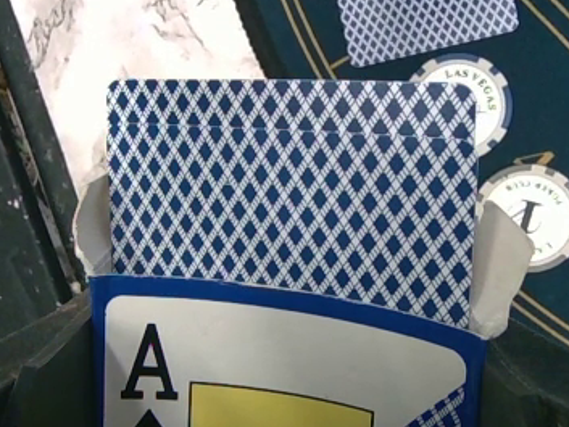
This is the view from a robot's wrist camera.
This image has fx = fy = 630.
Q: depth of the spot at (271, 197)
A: 100 millimeters
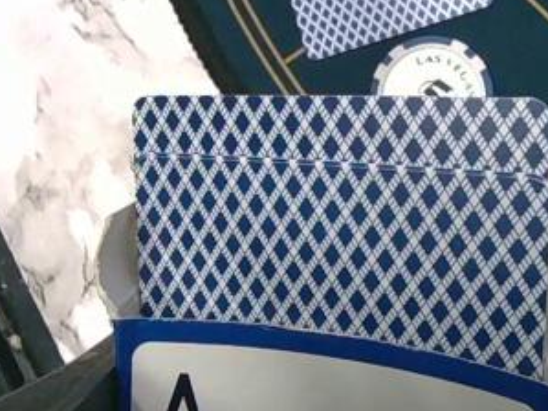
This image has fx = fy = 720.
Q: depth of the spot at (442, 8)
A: 227 millimeters
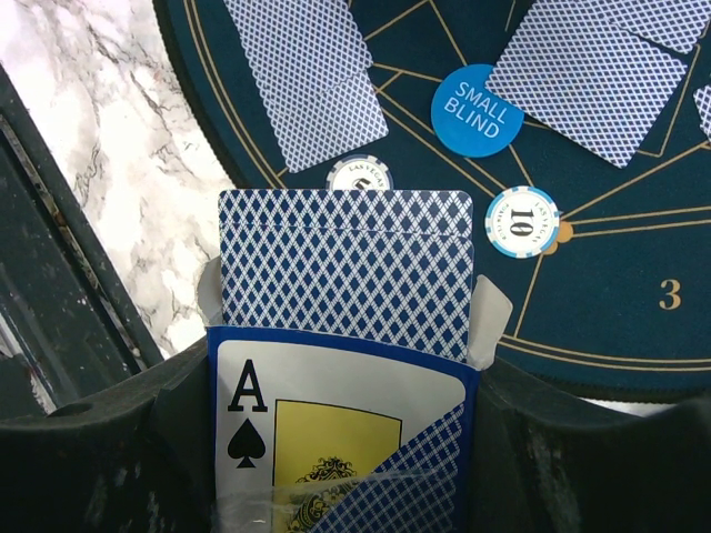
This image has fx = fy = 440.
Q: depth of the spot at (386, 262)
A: 97 millimeters
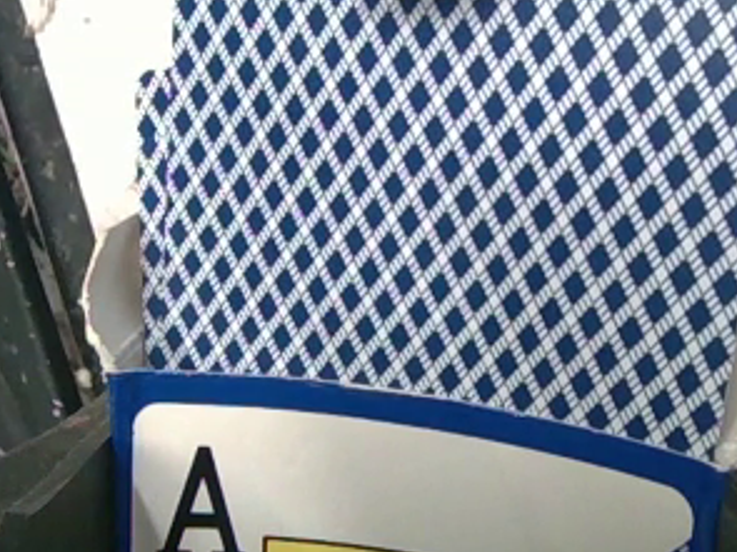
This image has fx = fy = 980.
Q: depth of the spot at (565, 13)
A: 87 millimeters
